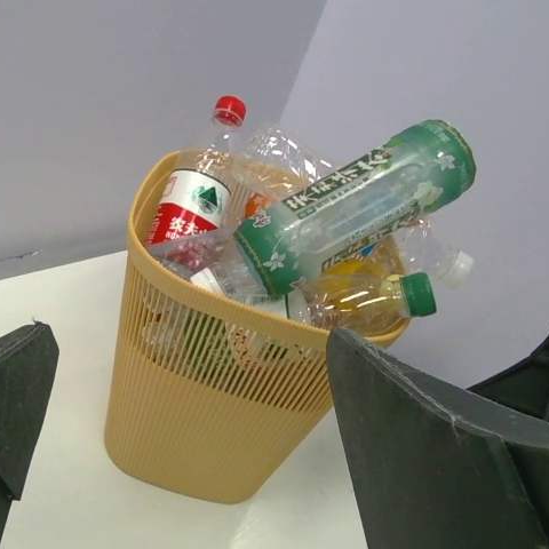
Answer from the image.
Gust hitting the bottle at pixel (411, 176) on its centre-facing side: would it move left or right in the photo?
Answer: right
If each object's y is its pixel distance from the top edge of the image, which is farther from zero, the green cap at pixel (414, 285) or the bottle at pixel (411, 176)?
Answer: the green cap
